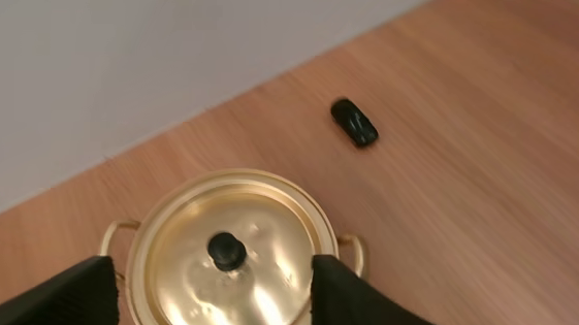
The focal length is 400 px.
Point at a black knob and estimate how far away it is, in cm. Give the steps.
Pixel: (226, 251)
Endpoints: (212, 237), (239, 265)
Apparent span = √((239 − 212)² + (265 − 237)²) = 39 px
Physical span ≈ 3.0 cm
Depth = focal length × physical span / apparent span = 400 × 3.0 / 39 = 30.8 cm
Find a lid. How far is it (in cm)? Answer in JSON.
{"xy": [220, 271], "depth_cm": 31.5}
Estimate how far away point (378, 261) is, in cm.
37.5
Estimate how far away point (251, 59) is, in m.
0.494
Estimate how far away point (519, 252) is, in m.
0.361
